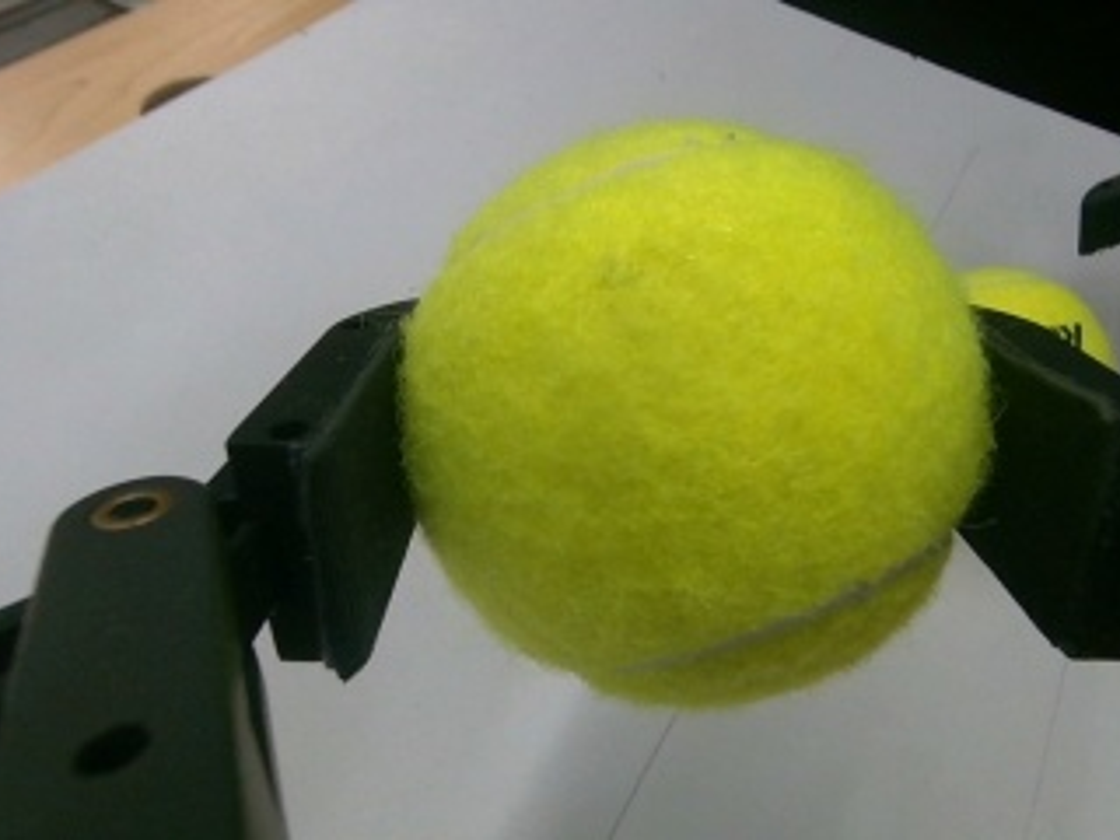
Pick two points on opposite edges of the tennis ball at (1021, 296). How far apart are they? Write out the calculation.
Real size ~ 4.0 cm
Edge pixels: (970, 273), (1104, 333)
Apparent size = sqrt((1104 - 970)**2 + (333 - 273)**2) = 147 px
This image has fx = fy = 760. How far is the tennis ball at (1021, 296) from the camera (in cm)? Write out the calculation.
Distance = focal length * real size / apparent size = 760 * 4.0 / 147 = 20.7 cm
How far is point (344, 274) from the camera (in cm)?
27.3
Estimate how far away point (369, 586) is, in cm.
8.0
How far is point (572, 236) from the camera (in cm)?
6.1
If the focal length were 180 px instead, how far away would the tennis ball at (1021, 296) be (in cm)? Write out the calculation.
Distance = focal length * real size / apparent size = 180 * 4.0 / 147 = 4.9 cm
